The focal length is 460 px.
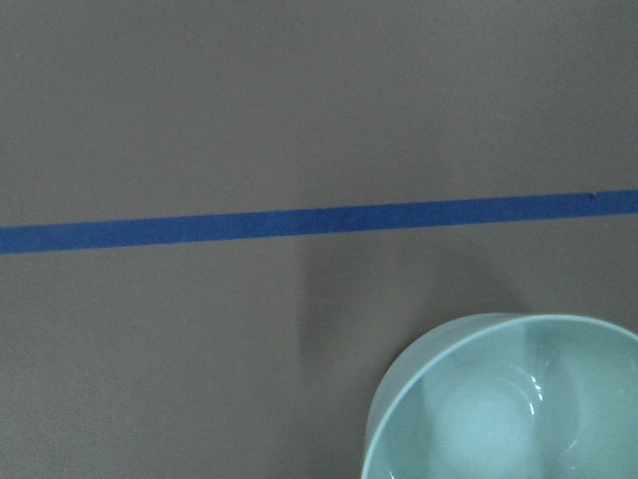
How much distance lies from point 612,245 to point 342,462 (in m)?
0.148

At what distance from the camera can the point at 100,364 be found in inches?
7.22

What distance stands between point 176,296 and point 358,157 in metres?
0.091

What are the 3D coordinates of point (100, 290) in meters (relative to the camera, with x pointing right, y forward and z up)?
(-0.085, 0.181, -0.019)

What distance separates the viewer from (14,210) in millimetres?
175

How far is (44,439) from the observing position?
0.184 m

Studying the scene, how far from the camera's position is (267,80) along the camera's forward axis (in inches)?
7.03

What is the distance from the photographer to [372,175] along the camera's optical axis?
18.6cm

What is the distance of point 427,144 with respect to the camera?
0.187 meters

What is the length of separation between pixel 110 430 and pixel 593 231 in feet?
0.711

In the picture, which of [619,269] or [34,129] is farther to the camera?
[619,269]

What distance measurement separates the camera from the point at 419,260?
0.191 metres

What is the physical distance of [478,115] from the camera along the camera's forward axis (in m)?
0.187

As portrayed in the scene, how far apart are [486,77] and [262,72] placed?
90 millimetres

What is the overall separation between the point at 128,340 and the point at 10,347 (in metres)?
0.045

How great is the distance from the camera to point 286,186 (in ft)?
0.600

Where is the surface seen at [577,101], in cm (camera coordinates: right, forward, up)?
(10.7, 19.1, 5.8)

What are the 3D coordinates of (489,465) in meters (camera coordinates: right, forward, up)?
(0.074, 0.200, -0.097)

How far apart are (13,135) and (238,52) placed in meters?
0.090

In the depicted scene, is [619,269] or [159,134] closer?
[159,134]
